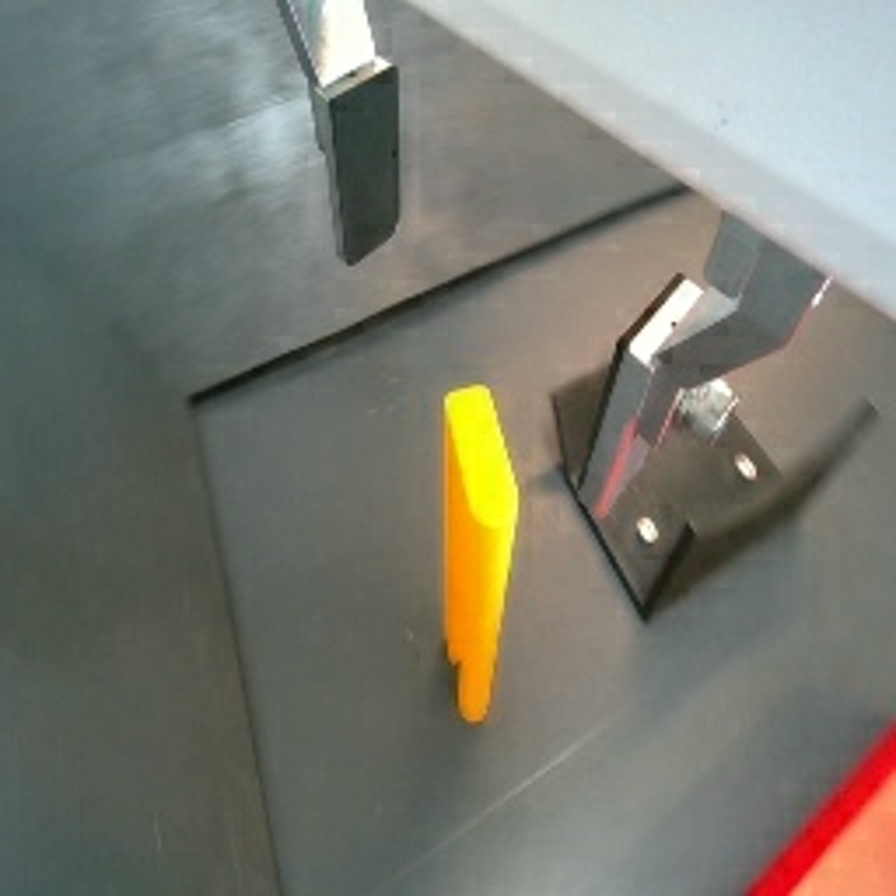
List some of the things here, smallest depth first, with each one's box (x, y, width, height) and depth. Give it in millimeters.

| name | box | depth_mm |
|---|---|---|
| yellow plastic block | [444, 385, 74, 336] | 161 |
| black metal bracket | [553, 371, 325, 249] | 327 |

